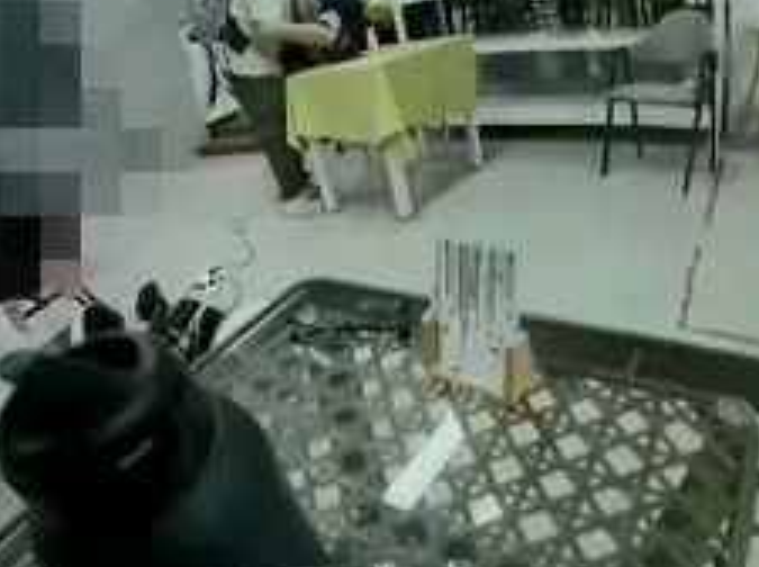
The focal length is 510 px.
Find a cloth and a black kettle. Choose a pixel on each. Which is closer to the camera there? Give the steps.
Cloth: pixel (392, 89), depth ~ 206.2 cm
Black kettle: pixel (153, 484), depth ~ 19.3 cm
Compare the depths: 19.3 < 206.2
Closer: black kettle
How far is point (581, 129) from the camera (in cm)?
303.0
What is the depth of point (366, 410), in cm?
48.5
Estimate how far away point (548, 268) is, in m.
1.818
